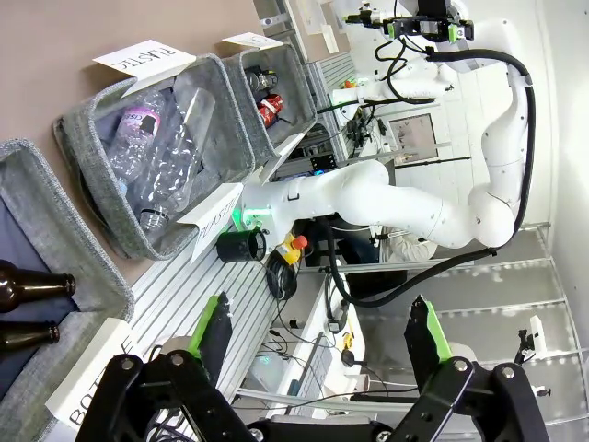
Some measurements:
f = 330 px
<question>Guess how far the black can near [268, 82] is from the lens. No need to be exact.</question>
<answer>Depth: 754 millimetres.</answer>
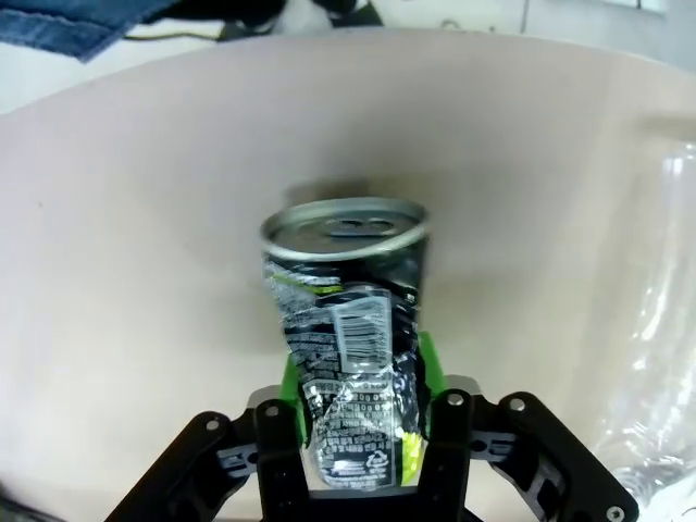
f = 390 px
<question>Guess how far the black can near [346, 315] is from the lens. No need to be exact.</question>
<answer>Depth: 111 millimetres.</answer>
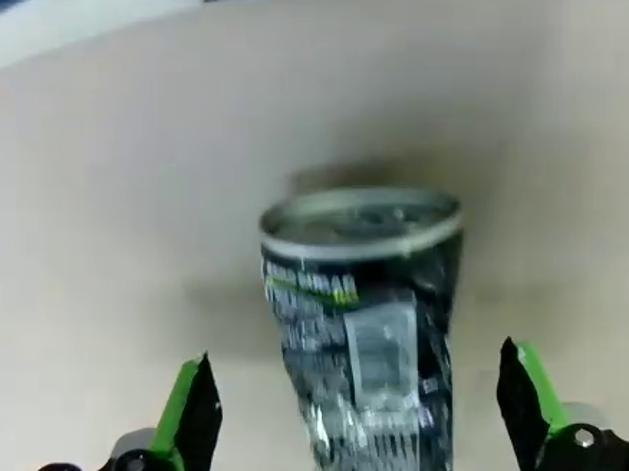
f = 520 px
<question>Guess how far the surface at [589, 201] is from the lens. No need to be exact.</question>
<answer>Depth: 146 millimetres.</answer>
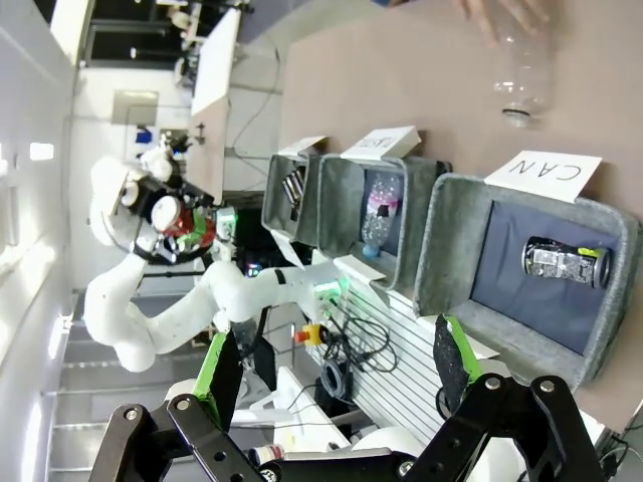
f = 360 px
<question>Guess how far the black can near [567, 261] is from the lens. No need to be exact.</question>
<answer>Depth: 369 millimetres.</answer>
